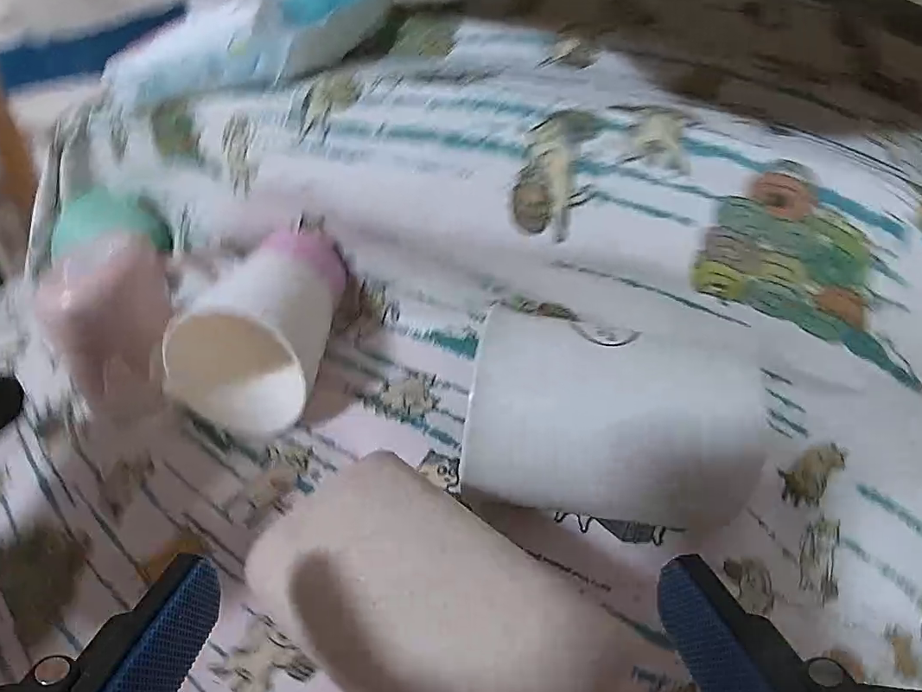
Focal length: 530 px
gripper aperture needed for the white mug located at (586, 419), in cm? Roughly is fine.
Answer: Approximately 7 centimetres.
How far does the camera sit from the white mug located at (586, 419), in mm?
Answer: Approximately 177 millimetres.
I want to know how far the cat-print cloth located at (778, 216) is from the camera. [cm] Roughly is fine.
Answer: Approximately 16 centimetres.
